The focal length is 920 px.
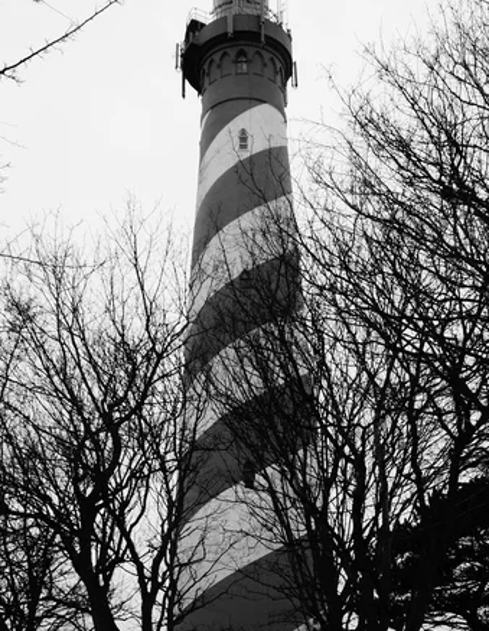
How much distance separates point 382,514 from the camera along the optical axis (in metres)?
10.1

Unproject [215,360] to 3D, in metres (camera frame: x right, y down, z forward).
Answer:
(-0.49, 0.76, 15.69)

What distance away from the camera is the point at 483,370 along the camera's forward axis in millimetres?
7917

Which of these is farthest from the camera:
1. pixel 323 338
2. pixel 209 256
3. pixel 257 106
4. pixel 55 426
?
pixel 257 106

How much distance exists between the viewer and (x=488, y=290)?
677 cm

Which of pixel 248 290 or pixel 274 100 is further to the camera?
pixel 274 100

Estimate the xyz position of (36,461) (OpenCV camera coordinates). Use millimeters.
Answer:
(-2985, 2096, 13307)

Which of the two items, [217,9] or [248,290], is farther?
[217,9]

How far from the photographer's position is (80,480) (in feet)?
38.5

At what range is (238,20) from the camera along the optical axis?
92.2 ft

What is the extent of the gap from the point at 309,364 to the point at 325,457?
1319mm

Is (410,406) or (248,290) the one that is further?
(248,290)

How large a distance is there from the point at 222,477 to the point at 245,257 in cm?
484

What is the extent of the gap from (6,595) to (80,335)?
8.88 m

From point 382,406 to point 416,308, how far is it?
2.23 metres

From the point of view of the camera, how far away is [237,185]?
2425cm

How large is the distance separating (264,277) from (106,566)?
444 cm

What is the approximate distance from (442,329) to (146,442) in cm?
680

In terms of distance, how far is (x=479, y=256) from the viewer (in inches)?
272

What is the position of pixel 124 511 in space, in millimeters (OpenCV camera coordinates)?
(-1621, 2655, 12457)

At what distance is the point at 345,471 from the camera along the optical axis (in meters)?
11.0

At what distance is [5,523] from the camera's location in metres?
13.2

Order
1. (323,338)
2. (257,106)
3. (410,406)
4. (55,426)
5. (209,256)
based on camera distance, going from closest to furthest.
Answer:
(410,406), (323,338), (55,426), (209,256), (257,106)
